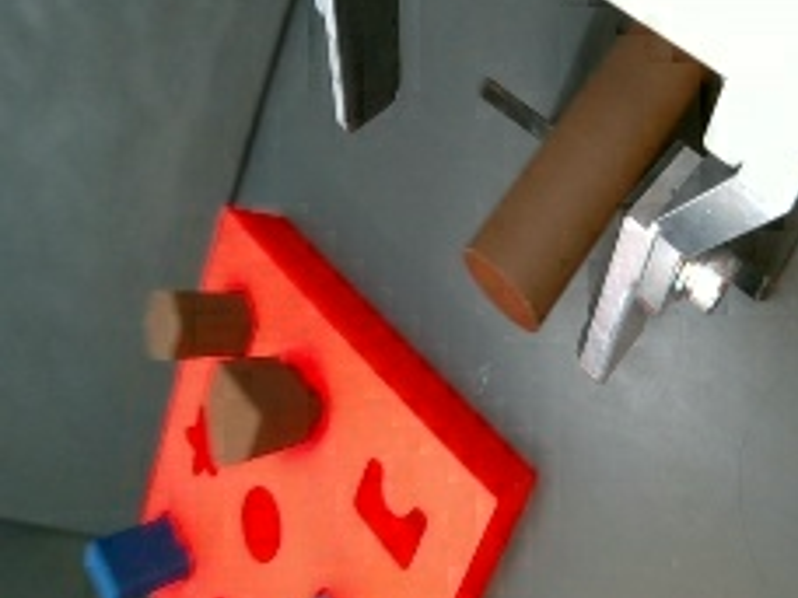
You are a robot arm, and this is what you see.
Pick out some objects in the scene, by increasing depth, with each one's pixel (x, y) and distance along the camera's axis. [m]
1. brown cylinder: [628, 110], 0.200 m
2. brown cylinder: [260, 407], 0.275 m
3. brown cylinder: [180, 323], 0.303 m

